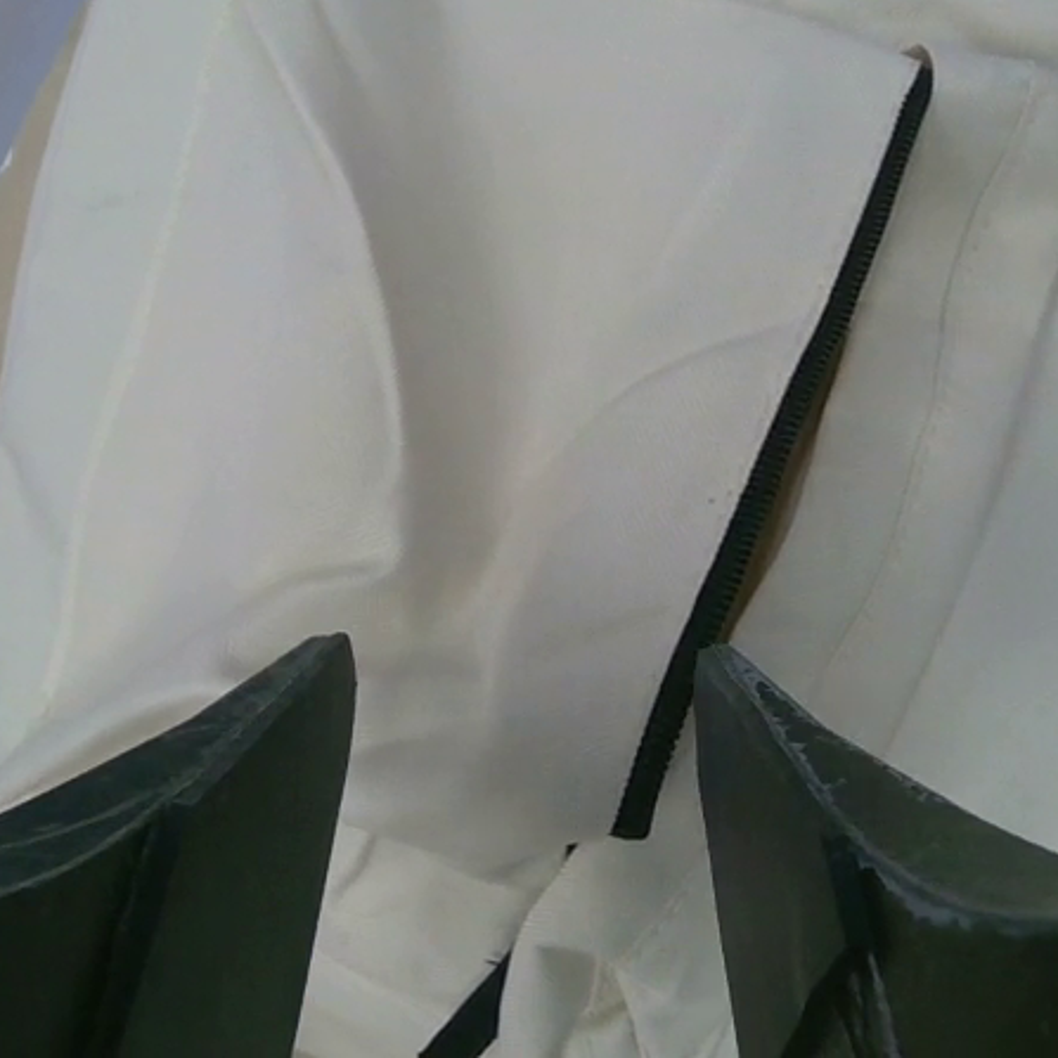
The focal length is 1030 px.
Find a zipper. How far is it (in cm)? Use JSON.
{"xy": [647, 756], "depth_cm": 15.9}
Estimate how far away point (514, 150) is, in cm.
20.9
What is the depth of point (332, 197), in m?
0.189
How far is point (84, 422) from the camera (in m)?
0.245
